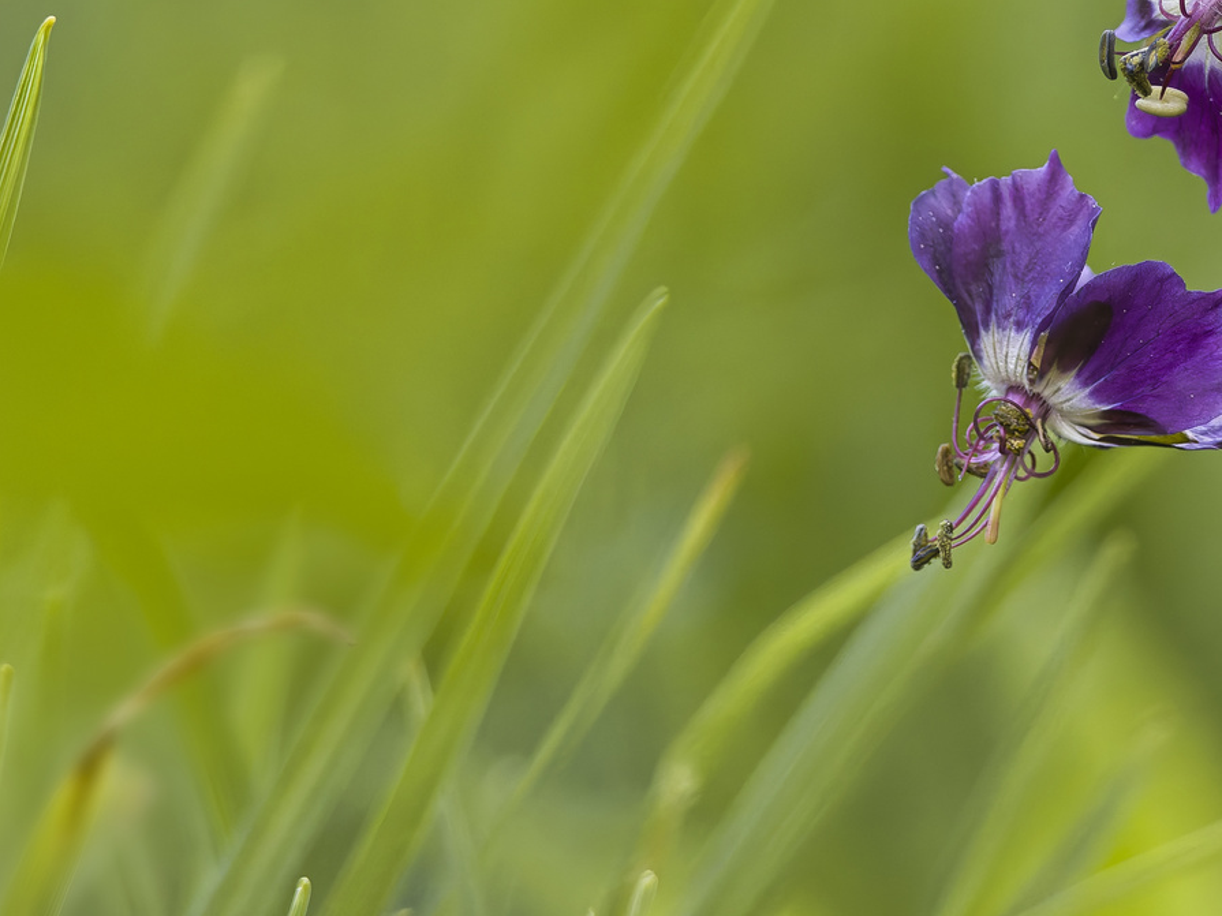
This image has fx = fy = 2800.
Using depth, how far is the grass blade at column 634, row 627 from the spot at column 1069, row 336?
39 millimeters
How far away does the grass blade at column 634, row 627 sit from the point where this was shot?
170 millimeters
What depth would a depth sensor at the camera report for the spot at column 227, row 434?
81 millimeters
